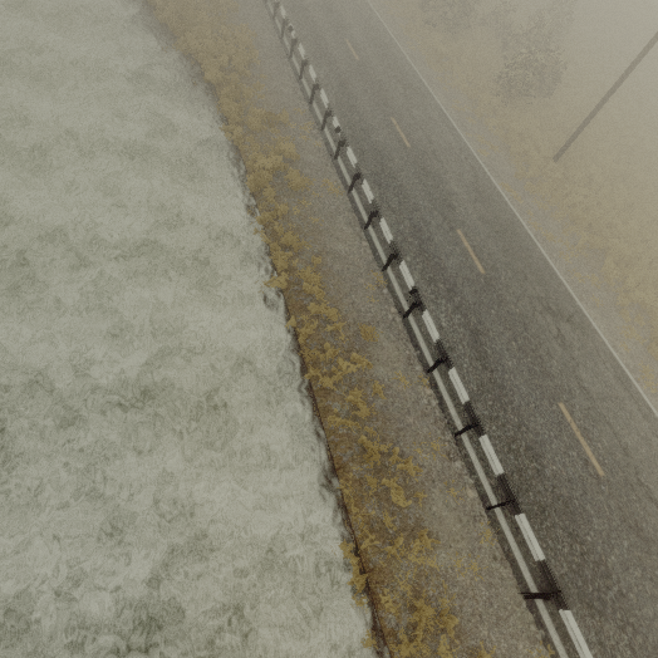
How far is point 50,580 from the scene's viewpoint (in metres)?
7.78

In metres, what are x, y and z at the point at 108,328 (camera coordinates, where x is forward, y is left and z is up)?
(11.17, 6.29, 0.00)

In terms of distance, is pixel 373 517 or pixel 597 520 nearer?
pixel 373 517

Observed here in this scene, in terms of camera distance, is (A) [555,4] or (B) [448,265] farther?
(A) [555,4]

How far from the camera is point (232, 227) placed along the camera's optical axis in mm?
14293

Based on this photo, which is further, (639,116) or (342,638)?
(639,116)

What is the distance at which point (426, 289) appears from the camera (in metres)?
14.0

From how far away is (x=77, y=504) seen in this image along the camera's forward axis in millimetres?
8632

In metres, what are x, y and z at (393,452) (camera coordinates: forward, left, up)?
(10.57, -1.69, -3.29)

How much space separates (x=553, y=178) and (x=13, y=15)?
26365 millimetres

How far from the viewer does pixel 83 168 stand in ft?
46.9

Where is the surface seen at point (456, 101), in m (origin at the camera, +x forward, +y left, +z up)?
(22.83, -6.88, 12.36)

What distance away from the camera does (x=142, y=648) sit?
757 cm

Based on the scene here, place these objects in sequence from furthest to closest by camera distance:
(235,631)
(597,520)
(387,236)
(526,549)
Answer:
(387,236) > (597,520) > (526,549) > (235,631)

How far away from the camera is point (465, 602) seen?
29.7ft

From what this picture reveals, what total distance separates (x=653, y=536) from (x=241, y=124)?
777 inches

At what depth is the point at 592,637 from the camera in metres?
9.12

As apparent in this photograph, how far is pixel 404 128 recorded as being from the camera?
19.4 meters

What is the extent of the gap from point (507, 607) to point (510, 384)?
5.93 metres

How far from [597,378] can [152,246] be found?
15300 millimetres

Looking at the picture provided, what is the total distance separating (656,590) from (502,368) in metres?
6.49

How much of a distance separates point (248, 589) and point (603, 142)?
28.9 metres

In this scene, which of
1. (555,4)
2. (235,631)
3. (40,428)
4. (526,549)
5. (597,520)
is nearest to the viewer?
(235,631)
